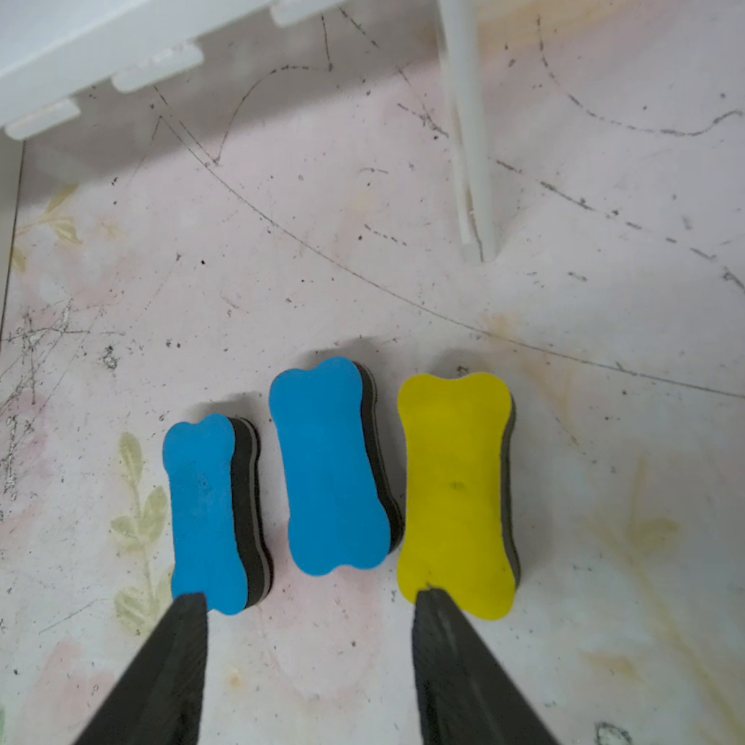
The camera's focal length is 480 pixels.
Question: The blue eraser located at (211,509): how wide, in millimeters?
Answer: 35

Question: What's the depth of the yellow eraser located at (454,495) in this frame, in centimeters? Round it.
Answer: 16

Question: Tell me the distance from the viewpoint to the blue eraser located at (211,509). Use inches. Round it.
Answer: 8

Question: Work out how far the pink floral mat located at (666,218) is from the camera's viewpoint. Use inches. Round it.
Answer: 7

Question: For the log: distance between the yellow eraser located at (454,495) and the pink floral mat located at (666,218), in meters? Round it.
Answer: 0.12

